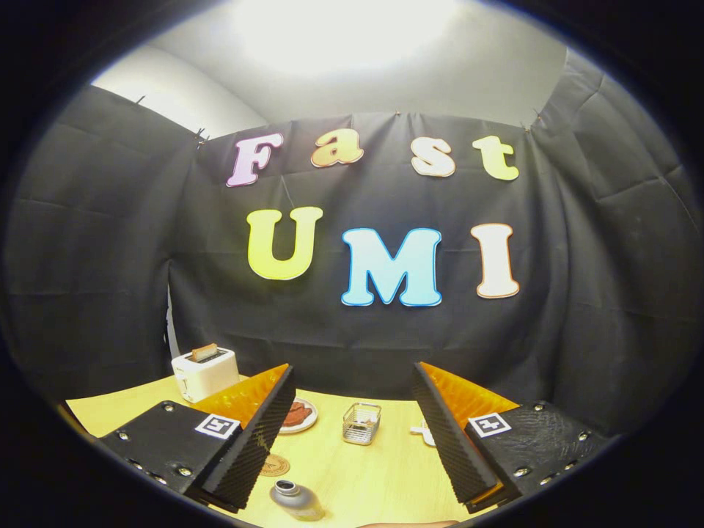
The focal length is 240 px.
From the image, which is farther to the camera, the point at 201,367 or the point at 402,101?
the point at 402,101

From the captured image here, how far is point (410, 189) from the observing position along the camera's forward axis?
0.81 meters

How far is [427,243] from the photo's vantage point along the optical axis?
30.19 inches

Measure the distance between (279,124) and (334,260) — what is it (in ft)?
2.89

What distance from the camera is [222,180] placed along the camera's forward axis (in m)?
0.98

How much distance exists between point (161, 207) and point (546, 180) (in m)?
1.79

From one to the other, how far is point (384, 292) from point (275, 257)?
1.383ft

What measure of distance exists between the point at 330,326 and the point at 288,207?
53.3 centimetres

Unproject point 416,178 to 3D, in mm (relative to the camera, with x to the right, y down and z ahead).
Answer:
(237, -362, 811)

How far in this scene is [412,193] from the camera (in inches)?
31.68

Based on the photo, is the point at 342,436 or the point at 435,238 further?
the point at 435,238

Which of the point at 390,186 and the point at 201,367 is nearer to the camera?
the point at 201,367

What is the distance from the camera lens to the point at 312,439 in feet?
1.31

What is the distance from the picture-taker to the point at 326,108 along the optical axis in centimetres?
191.6

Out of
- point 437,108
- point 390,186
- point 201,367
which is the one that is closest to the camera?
point 201,367

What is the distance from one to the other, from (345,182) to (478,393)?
0.88 metres

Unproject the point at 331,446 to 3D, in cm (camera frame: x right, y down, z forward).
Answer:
(-4.6, 45.7, 37.4)

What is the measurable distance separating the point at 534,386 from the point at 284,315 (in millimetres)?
1009

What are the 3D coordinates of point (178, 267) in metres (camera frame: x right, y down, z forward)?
(-0.849, 0.008, 0.954)

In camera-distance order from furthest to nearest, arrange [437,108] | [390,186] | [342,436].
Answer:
1. [437,108]
2. [390,186]
3. [342,436]

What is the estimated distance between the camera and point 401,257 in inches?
30.53

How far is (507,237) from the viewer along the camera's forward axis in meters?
0.71

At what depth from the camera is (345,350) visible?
76.2 centimetres
